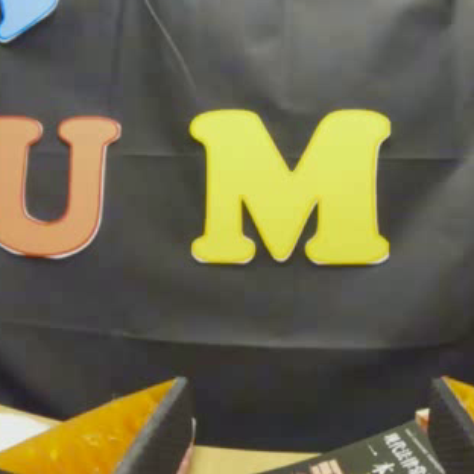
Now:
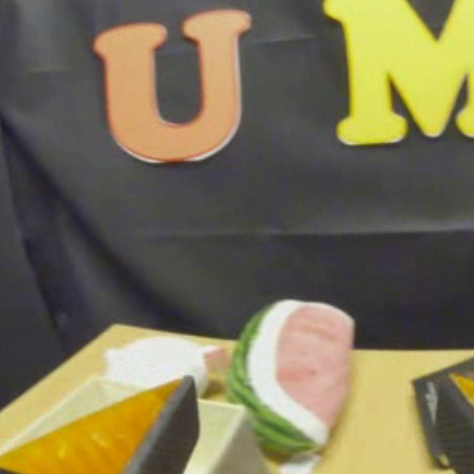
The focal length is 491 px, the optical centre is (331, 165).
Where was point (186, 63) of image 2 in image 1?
[57, 163]
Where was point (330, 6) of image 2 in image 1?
[195, 128]
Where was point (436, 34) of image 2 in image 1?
[291, 164]
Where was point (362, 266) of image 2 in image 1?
[205, 373]
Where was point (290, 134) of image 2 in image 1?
[146, 245]
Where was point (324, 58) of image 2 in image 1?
[184, 177]
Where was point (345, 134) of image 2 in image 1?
[198, 252]
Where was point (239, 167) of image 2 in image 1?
[96, 269]
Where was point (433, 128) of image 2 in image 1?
[281, 253]
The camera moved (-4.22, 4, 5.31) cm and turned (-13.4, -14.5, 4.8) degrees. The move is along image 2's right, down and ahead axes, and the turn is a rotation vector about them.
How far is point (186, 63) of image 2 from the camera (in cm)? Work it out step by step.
Match in image 1: (57, 163)
Lens distortion: too large to triangulate
Depth ≈ 87.1 cm
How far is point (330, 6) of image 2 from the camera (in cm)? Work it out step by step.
Match in image 1: (195, 128)
Lens distortion: too large to triangulate
Depth ≈ 79.8 cm
